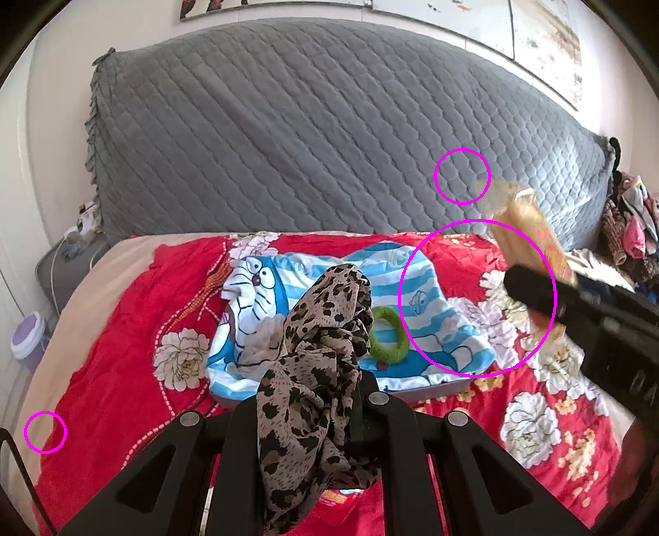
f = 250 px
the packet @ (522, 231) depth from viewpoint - 9.6 centimeters.
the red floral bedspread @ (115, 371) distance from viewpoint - 23.9 centimeters.
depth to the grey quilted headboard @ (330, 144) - 52.0 centimeters.
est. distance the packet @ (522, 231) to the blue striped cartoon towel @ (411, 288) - 30.1 centimeters.
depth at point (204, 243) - 48.5 centimeters.
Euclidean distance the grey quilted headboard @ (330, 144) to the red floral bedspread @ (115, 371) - 59.4 centimeters.
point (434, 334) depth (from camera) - 31.8 centimeters.
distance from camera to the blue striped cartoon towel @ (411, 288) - 39.2 centimeters.
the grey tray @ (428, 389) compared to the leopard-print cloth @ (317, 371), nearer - The leopard-print cloth.
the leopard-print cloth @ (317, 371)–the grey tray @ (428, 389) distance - 22.3 centimeters.
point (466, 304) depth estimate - 37.8 centimeters.
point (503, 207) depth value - 10.5 centimeters.
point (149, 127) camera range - 43.0 centimeters.
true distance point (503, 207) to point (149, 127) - 71.2 centimeters.
